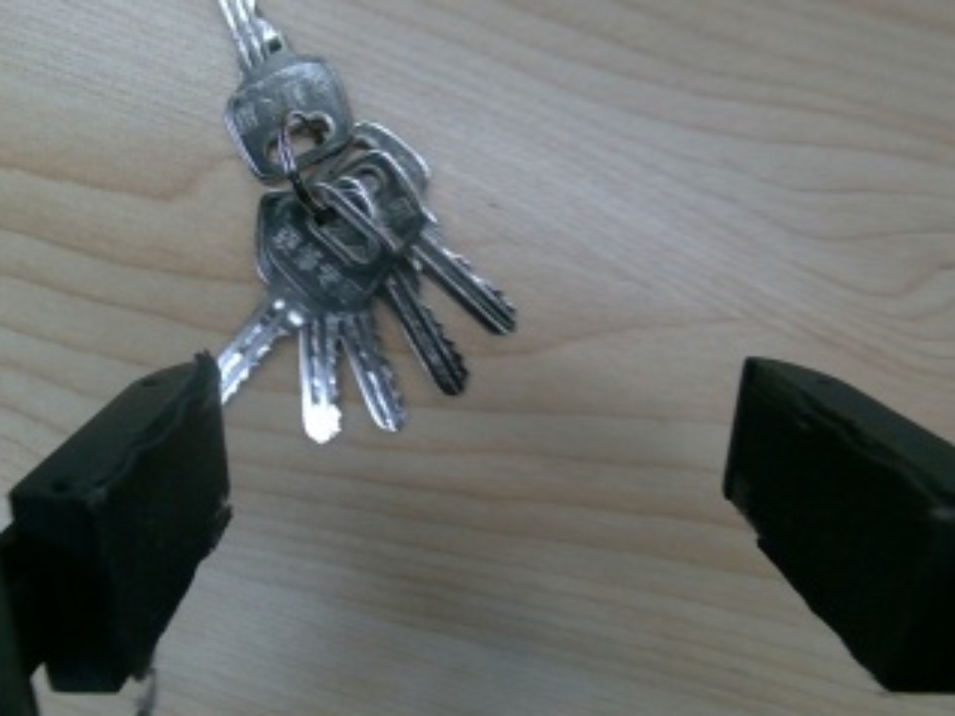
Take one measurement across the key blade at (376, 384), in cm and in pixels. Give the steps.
True size ~ 2.5 cm
Opposite edges: (352, 316), (393, 429)
Size in the image = sqrt((393 - 352)**2 + (429 - 316)**2) = 120 px
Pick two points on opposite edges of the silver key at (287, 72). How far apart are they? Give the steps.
True size ~ 2.0 cm
Opposite edges: (228, 102), (319, 57)
Size in the image = sqrt((319 - 228)**2 + (102 - 57)**2) = 102 px
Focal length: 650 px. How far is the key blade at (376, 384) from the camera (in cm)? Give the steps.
Depth = focal length * true size / size in the image = 650 * 2.5 / 120 = 13.5 cm
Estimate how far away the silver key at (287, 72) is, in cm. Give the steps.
Depth = focal length * true size / size in the image = 650 * 2.0 / 102 = 12.7 cm
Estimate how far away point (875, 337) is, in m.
0.141
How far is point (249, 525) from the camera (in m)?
0.140
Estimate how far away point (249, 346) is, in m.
0.135
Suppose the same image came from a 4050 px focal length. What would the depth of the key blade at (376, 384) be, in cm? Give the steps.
Depth = focal length * true size / size in the image = 4050 * 2.5 / 120 = 84.4 cm
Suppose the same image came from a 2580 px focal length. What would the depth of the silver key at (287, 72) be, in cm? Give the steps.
Depth = focal length * true size / size in the image = 2580 * 2.0 / 102 = 50.6 cm
